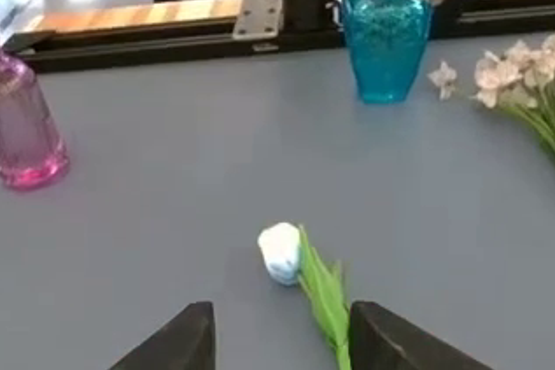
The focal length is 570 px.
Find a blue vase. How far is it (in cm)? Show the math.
Location: (386, 4)
Edge pixels: (344, 22), (429, 22)
Apparent size = 429 − 344 = 85 px
Actual size ≈ 7.0 cm
Distance from the camera = focal length × actual size ÷ apparent size = 570 × 7.0 ÷ 85 = 46.9 cm
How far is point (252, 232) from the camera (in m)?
0.42
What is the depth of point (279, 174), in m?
0.47
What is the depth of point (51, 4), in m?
3.27
